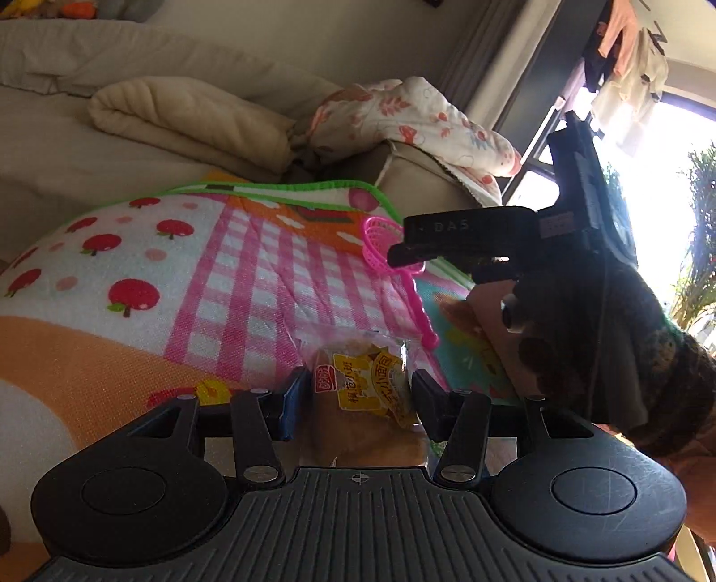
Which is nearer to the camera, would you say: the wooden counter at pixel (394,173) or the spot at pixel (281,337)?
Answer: not found
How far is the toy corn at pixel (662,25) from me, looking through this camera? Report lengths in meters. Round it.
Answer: not in frame
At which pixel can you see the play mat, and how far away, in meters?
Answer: (224,278), 0.21 m
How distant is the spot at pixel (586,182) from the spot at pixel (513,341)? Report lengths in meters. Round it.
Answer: 0.20 m
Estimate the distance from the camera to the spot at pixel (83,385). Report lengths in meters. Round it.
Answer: 0.10 m
